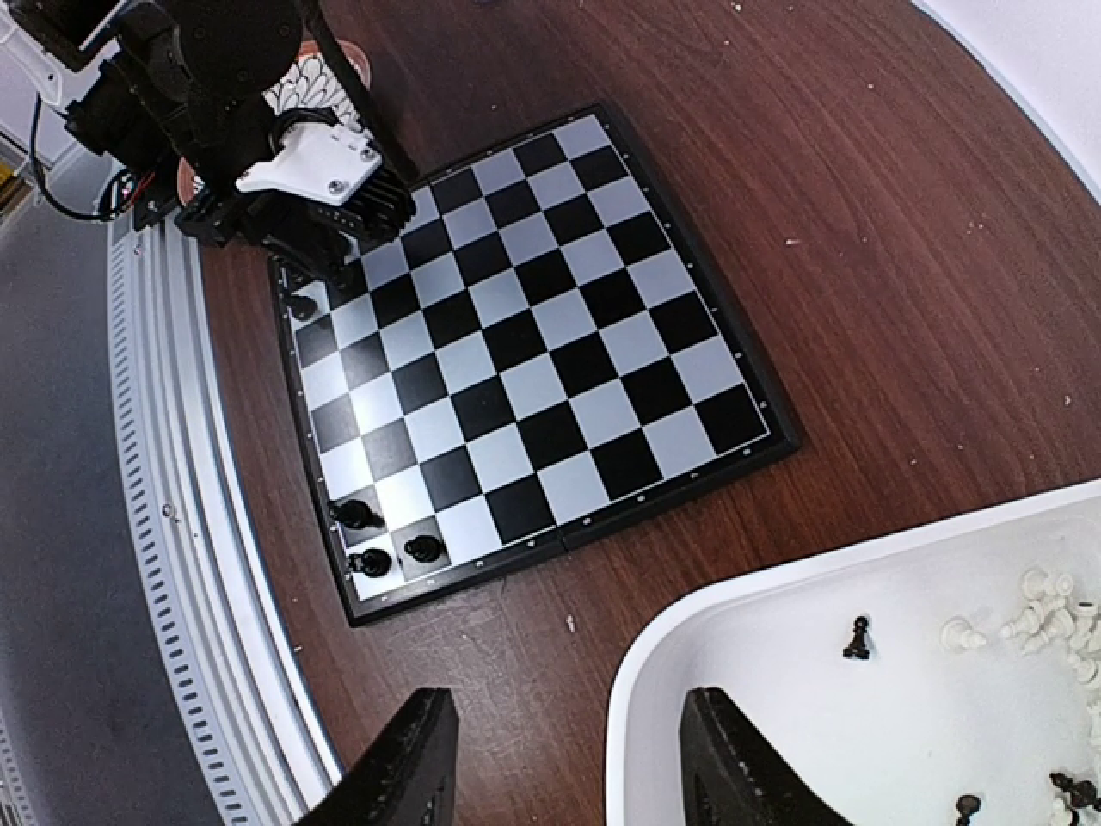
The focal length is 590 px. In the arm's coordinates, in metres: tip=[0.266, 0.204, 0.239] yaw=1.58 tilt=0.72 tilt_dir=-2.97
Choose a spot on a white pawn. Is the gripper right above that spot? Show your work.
White pawn: pixel (957, 635)
Spot straight below the gripper: (629, 624)
Gap right in the picture ≈ 0.194 m
Gap up in the picture ≈ -0.026 m
Picture right, in the arm's axes = (cos(yaw), sin(yaw)) = (cos(1.58), sin(1.58)) = (-0.009, 1.000)
Picture up, in the arm's axes = (-sin(yaw), cos(yaw)) = (-1.000, -0.009)
Move = gap right × picture right + gap up × picture up = 0.194 × (-0.009, 1.000) + (-0.026) × (-1.000, -0.009) = (0.024, 0.194) m
Target = tip + move = (0.266, 0.204) + (0.024, 0.194) = (0.290, 0.398) m
Length of the move = √(0.024² + 0.194²) = 0.195 m
Lined up (within 0.02 m)? 0.195 ≥ 0.02, so no
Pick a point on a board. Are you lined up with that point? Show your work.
Board: pixel (537, 374)
Spot straight below the gripper: (629, 624)
Gap right in the picture ≈ -0.047 m
Gap up in the picture ≈ 0.143 m
Picture right, in the arm's axes = (cos(yaw), sin(yaw)) = (cos(1.58), sin(1.58)) = (-0.009, 1.000)
Picture up, in the arm's axes = (-sin(yaw), cos(yaw)) = (-1.000, -0.009)
Move = gap right × picture right + gap up × picture up = -0.047 × (-0.009, 1.000) + 0.143 × (-1.000, -0.009) = (-0.143, -0.048) m
Target = tip + move = (0.266, 0.204) + (-0.143, -0.048) = (0.123, 0.156) m
Length of the move = √((-0.143)² + (-0.048)²) = 0.151 m
Lined up (within 0.02 m)? 0.151 ≥ 0.02, so no
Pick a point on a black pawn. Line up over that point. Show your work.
Black pawn: pixel (425, 549)
Spot straight below the gripper: (629, 624)
Gap right in the picture ≈ -0.113 m
Gap up in the picture ≈ 0.044 m
Picture right, in the arm's axes = (cos(yaw), sin(yaw)) = (cos(1.58), sin(1.58)) = (-0.009, 1.000)
Picture up, in the arm's axes = (-sin(yaw), cos(yaw)) = (-1.000, -0.009)
Move = gap right × picture right + gap up × picture up = -0.113 × (-0.009, 1.000) + 0.044 × (-1.000, -0.009) = (-0.043, -0.113) m
Target = tip + move = (0.266, 0.204) + (-0.043, -0.113) = (0.223, 0.091) m
Length of the move = √((-0.043)² + (-0.113)²) = 0.121 m
Lined up to begin with (within 0.02 m)? 0.121 ≥ 0.02, so no
